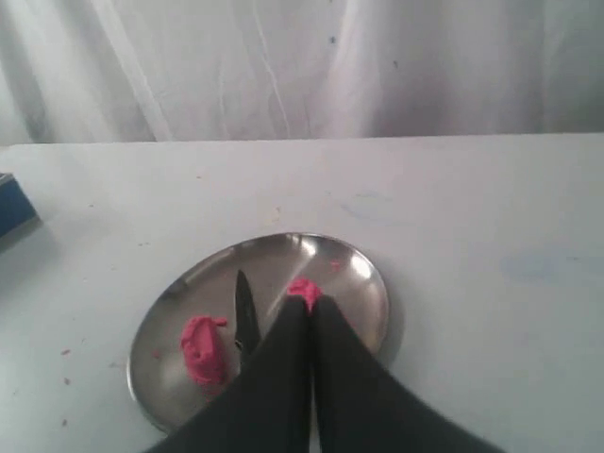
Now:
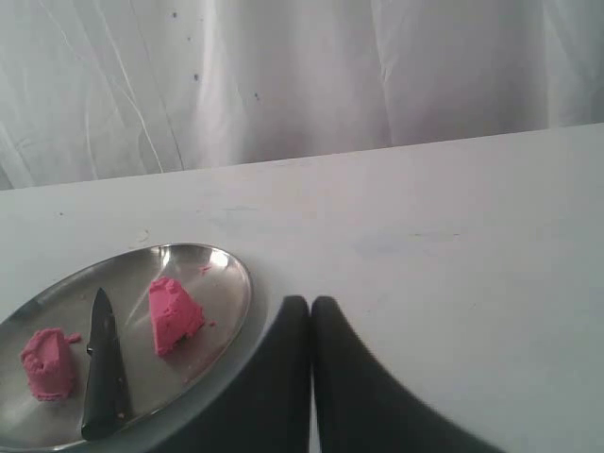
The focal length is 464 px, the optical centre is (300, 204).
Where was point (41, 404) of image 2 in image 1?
[196, 386]
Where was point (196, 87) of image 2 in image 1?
[332, 51]
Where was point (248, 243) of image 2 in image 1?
[381, 239]
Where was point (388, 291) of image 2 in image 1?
[540, 332]
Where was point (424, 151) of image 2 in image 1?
[588, 145]
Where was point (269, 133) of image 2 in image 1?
[403, 104]
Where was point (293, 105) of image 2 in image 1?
[434, 76]
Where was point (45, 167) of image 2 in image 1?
[182, 118]
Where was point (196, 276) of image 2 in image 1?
[330, 273]
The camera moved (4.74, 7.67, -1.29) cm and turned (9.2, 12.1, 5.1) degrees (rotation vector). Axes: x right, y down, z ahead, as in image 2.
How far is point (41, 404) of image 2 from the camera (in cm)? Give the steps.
Same point in image 1: (196, 386)
Lens distortion: small
Without the rotation = (196, 386) rotated by (-9.2, -12.1, -5.1) degrees = (95, 512)
Disparity in y = 512 - 404 = 108 px
Pixels from centre = 512 - 204 = 308 px
Depth = (focal length * move down - pixels from centre * move ahead) / disparity = (464 * 7.67 - 308 * (-1.29)) / 108 = (3558.88 - (-397.32)) / 108 = 3956.2 / 108 = 36.6 cm
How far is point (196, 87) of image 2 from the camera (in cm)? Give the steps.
Same point in image 1: (332, 51)
Lens distortion: small
Without the rotation = (332, 51) rotated by (-9.2, -12.1, -5.1) degrees = (224, 131)
Disparity in y = 131 - 87 = 44 px
Pixels from centre = 131 - 204 = -73 px
Depth = (focal length * move down - pixels from centre * move ahead) / disparity = (464 * 7.67 - (-73) * (-1.29)) / 44 = (3558.88 - 94.17) / 44 = 3464.71 / 44 = 78.7 cm
